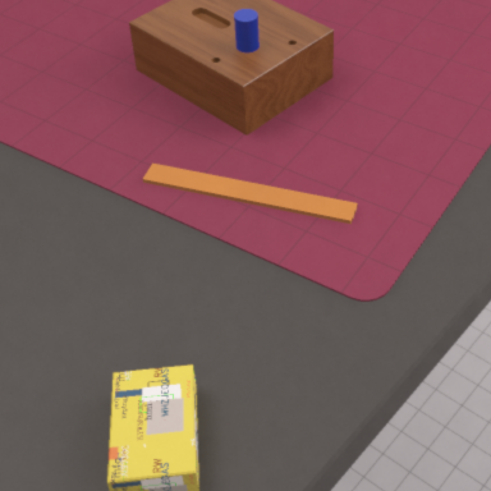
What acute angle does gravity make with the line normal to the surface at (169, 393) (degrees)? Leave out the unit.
0

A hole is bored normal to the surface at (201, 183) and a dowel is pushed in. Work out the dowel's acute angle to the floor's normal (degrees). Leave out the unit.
2

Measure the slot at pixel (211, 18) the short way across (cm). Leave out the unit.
1.2

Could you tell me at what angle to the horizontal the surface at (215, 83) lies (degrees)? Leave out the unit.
90

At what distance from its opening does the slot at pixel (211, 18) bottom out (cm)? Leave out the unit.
0.5

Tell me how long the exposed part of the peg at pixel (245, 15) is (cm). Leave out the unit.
2.5

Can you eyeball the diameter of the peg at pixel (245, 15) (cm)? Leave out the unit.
1.6

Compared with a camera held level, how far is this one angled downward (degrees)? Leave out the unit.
46

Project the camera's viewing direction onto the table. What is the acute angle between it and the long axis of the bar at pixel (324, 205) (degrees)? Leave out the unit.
68

